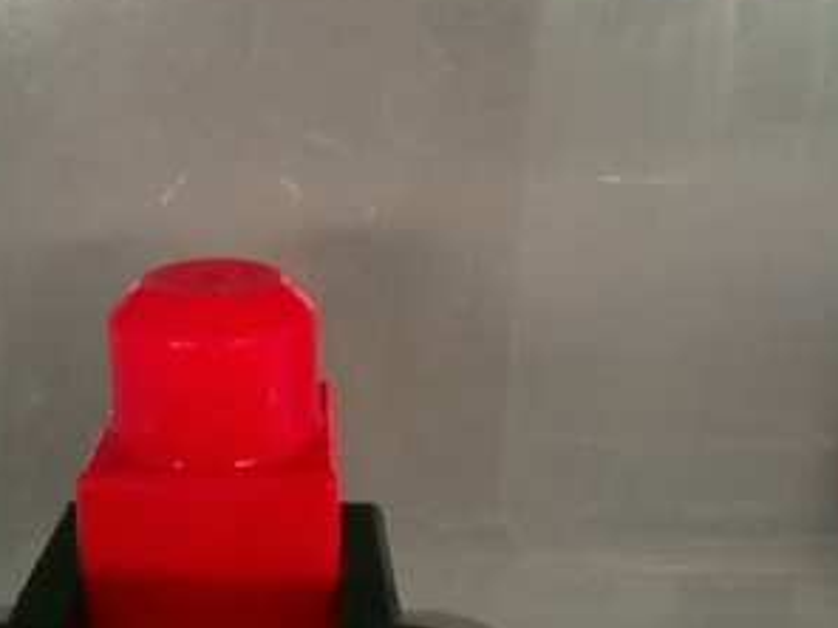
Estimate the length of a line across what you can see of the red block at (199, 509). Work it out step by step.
Physical size: about 3.1 cm
Edge pixels: (75, 509), (338, 509)
Apparent size = 338 - 75 = 263 px
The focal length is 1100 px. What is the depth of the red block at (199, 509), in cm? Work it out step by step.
Distance = focal length * physical size / apparent size = 1100 * 3.1 / 263 = 13.0 cm
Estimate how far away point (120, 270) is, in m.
0.17
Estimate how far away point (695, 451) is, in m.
0.17
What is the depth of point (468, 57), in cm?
16.1
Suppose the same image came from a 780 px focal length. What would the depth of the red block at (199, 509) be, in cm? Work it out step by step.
Distance = focal length * physical size / apparent size = 780 * 3.1 / 263 = 9.2 cm
